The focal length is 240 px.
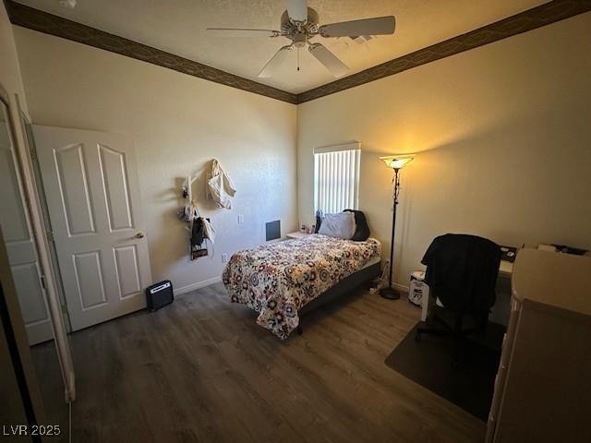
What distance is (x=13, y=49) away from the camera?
2.03m

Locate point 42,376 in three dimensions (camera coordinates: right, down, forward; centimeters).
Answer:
(-202, 124, 189)

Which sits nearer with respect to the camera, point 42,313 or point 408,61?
point 42,313

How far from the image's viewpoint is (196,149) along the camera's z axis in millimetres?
3275

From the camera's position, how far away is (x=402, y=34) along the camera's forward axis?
8.33ft

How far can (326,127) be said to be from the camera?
4004 millimetres

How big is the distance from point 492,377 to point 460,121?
2537mm

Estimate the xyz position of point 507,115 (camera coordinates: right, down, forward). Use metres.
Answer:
(2.14, -1.07, 2.39)

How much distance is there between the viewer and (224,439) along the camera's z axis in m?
1.48

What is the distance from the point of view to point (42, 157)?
2211 mm

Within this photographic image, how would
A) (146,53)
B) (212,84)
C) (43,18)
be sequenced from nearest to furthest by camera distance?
(43,18)
(146,53)
(212,84)

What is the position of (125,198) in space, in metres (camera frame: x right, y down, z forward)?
(-1.95, -0.26, 2.70)

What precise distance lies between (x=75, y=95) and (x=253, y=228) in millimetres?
2652

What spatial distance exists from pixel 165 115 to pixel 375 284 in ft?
11.9

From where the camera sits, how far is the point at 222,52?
287 centimetres

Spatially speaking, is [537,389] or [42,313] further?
[42,313]

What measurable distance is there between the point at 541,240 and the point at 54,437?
4.16m

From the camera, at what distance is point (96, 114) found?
8.32 feet

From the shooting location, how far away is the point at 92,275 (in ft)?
8.43

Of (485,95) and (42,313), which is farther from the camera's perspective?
(485,95)

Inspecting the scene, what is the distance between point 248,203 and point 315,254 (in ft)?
5.37

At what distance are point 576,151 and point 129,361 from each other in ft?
14.4

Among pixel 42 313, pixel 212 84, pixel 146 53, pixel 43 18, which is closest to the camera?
pixel 42 313
